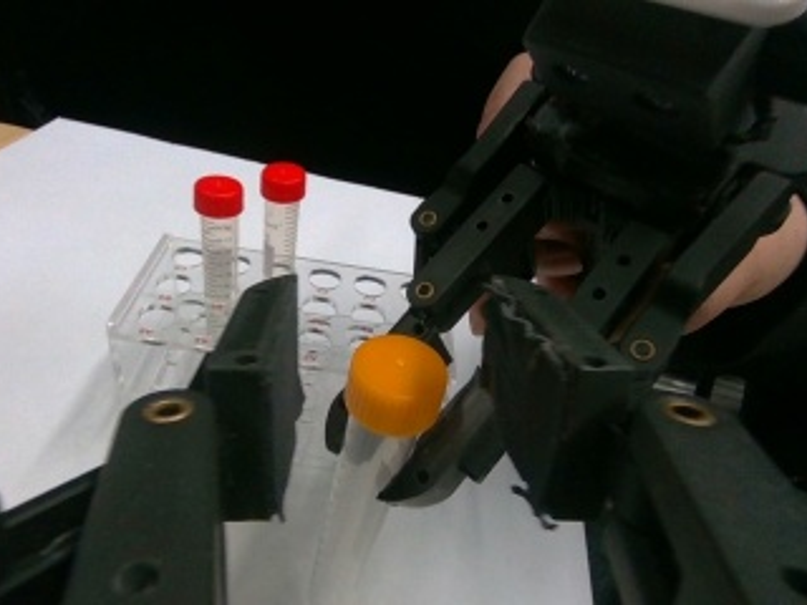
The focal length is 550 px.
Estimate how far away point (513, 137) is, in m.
0.16
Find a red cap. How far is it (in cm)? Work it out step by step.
Position in the image: (218, 190)
Edges: (195, 196), (240, 196)
Apparent size = 240 - 195 = 45 px
Actual size ≈ 1.9 cm
Depth = focal length · actual size / apparent size = 550 · 1.9 / 45 = 23.2 cm
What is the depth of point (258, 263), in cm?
28.8
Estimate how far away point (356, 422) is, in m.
0.12
